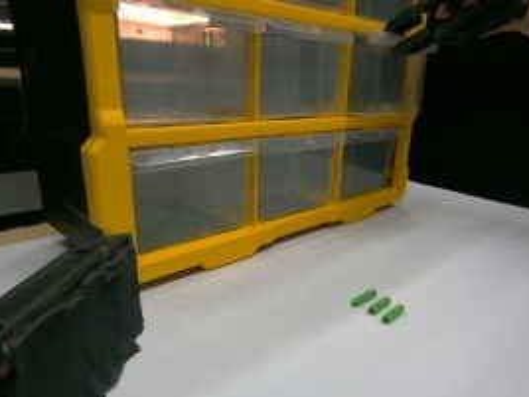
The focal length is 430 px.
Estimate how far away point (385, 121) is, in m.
0.509
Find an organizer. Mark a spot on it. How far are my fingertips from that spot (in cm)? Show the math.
Where the fingertips would meet: pixel (344, 266), depth ≈ 11.4 cm
Organizer: pixel (251, 107), depth ≈ 36.6 cm
Ahead = object depth - fingertip depth = 36.6 - 11.4 = 25.2 cm
Right of the fingertips ≈ -5.8 cm
Down from the fingertips ≈ -11.9 cm
Straight-line distance = √(ahead² + right² + down²) = √(25.2² + (-5.8)² + (-11.9)²) = 28.5 cm
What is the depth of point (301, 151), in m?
0.428
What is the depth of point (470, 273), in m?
0.397
